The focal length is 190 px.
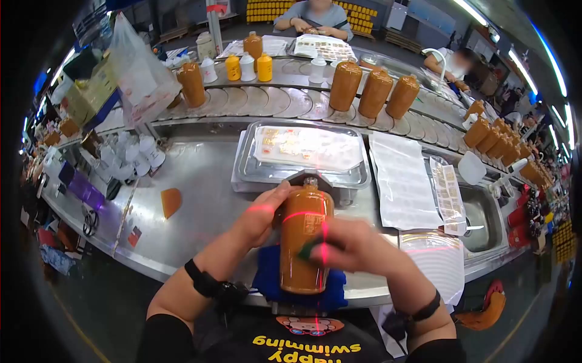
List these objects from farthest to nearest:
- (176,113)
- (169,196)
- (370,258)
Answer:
1. (176,113)
2. (169,196)
3. (370,258)

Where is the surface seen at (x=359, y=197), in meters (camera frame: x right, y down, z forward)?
(0.150, 0.018, 0.462)

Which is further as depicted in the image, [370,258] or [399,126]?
[399,126]

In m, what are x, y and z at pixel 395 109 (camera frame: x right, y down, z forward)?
(0.343, -0.294, 0.566)

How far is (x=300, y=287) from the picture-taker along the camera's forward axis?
26.2 cm

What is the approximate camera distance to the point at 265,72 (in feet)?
1.880

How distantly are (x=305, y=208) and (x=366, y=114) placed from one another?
453mm

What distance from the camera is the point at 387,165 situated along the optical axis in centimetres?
50.0

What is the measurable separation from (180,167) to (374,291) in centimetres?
59.7

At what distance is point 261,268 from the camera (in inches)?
13.47

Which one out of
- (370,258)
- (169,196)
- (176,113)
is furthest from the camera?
(176,113)

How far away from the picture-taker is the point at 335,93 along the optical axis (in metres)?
0.523

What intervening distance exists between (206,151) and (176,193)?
0.542 ft

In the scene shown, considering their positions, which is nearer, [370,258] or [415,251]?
[370,258]

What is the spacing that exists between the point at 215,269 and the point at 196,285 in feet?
0.154

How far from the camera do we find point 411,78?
46.3 cm

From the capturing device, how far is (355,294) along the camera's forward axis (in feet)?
1.088

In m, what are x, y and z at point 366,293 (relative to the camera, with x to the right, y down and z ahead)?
(0.137, 0.213, 0.330)

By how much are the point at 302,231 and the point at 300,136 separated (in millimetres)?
276

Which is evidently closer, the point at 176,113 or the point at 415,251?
the point at 415,251

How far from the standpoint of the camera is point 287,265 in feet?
0.889

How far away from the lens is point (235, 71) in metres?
0.562

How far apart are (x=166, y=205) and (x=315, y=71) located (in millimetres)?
661
